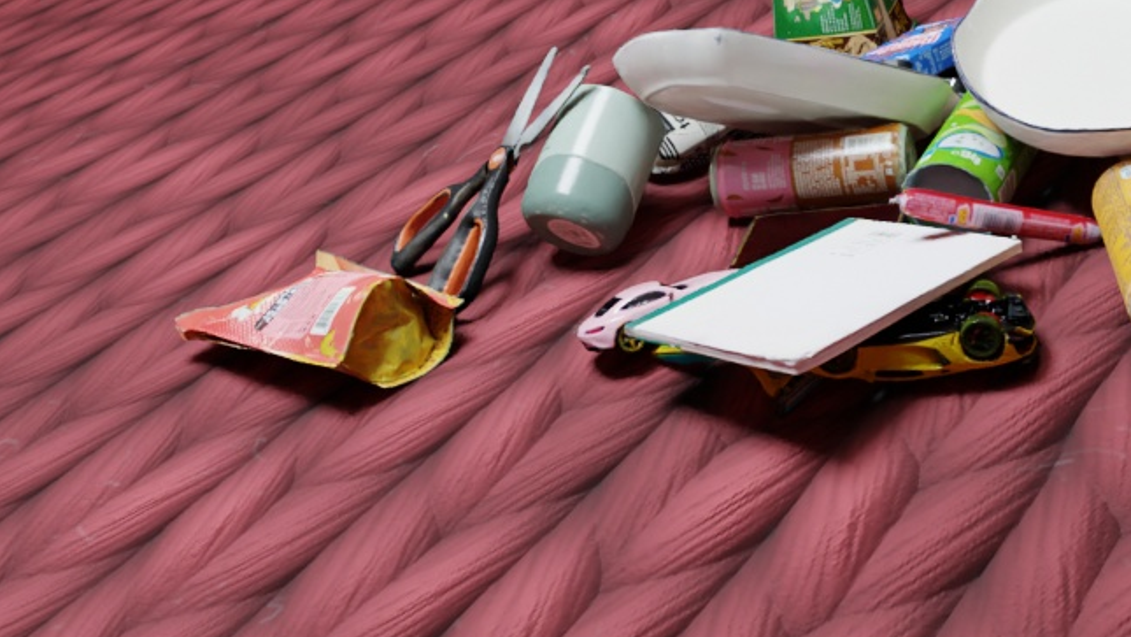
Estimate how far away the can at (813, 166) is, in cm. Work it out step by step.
Edges: (709, 183), (915, 159)
Physical span across the view ≈ 15.3 cm
Span in the image = √((915 − 709)² + (183 − 159)²) = 207 px
Focal length ≈ 1610 px
Distance = focal length × physical span ÷ span in the image = 1610 × 15.3 ÷ 207 = 119.0 cm
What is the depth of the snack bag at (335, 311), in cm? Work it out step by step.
Edges: (182, 314), (424, 374)
Physical span across the view ≈ 17.8 cm
Span in the image = √((424 − 182)² + (374 − 314)²) = 249 px
Distance = focal length × physical span ÷ span in the image = 1610 × 17.8 ÷ 249 = 115.1 cm
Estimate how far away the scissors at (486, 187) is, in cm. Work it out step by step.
Edges: (556, 47), (431, 290)
Physical span across the view ≈ 20.5 cm
Span in the image = √((556 − 431)² + (290 − 47)²) = 273 px
Distance = focal length × physical span ÷ span in the image = 1610 × 20.5 ÷ 273 = 120.9 cm
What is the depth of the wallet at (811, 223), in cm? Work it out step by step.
Edges: (731, 259), (896, 208)
Physical span across the view ≈ 12.1 cm
Span in the image = √((896 − 731)² + (259 − 208)²) = 173 px
Distance = focal length × physical span ÷ span in the image = 1610 × 12.1 ÷ 173 = 112.6 cm
